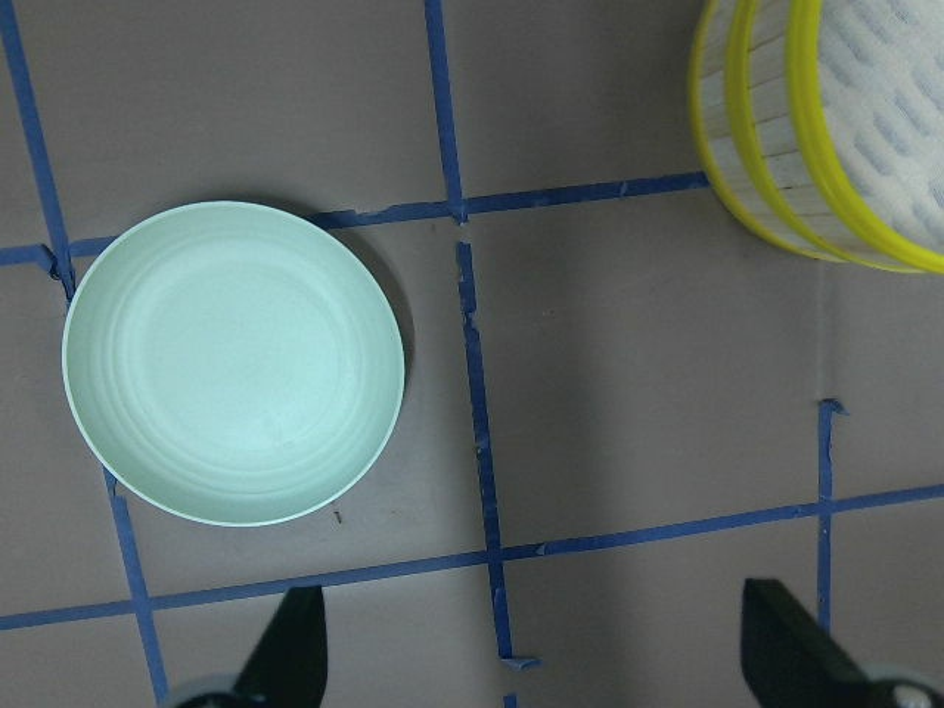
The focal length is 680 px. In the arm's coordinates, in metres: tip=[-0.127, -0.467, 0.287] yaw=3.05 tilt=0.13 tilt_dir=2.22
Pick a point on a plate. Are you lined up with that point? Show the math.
Plate: at (233, 363)
Going straight down, the gripper lands at: (456, 355)
Error right in the picture: about -0.143 m
Error up in the picture: about -0.001 m
Picture right, in the arm's axes = (cos(yaw), sin(yaw)) = (cos(3.05), sin(3.05)) = (-0.996, 0.091)
Picture up, in the arm's axes = (-sin(yaw), cos(yaw)) = (-0.091, -0.996)
Move = error right * picture right + error up * picture up = -0.143 * (-0.996, 0.091) + (-0.001) * (-0.091, -0.996) = (0.143, -0.012) m
Goal = tip + move = (-0.127, -0.467) + (0.143, -0.012) = (0.016, -0.479) m
Distance to move = sqrt(0.143^2 + (-0.012)^2) = 0.144 m
Lined up (within 0.02 m)? 0.144 >= 0.02, so no
